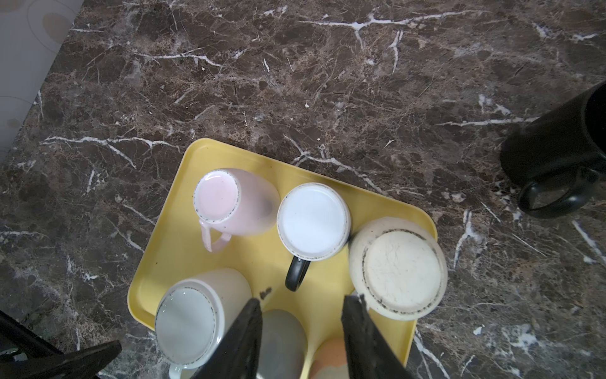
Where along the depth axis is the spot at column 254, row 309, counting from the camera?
0.085 meters.
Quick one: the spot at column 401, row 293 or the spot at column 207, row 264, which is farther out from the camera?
The spot at column 207, row 264.
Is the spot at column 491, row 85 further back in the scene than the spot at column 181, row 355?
Yes.
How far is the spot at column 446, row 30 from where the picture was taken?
0.321 meters.
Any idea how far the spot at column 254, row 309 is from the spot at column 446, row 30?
0.429 meters.
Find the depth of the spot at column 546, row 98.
0.281 meters.
